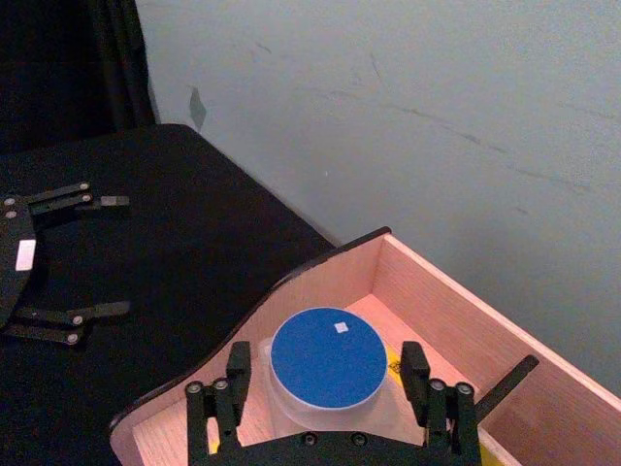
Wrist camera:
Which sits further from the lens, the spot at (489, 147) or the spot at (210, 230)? the spot at (210, 230)
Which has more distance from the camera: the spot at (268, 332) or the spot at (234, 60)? the spot at (234, 60)
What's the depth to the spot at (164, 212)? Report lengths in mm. roughly 488 millimeters
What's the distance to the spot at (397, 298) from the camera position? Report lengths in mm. roughly 256 millimeters
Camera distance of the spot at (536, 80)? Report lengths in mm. roughly 227 millimeters
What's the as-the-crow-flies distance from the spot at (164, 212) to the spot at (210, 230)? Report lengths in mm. roughly 73 millimeters
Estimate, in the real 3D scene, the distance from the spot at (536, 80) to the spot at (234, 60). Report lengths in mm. roughly 381 millimeters
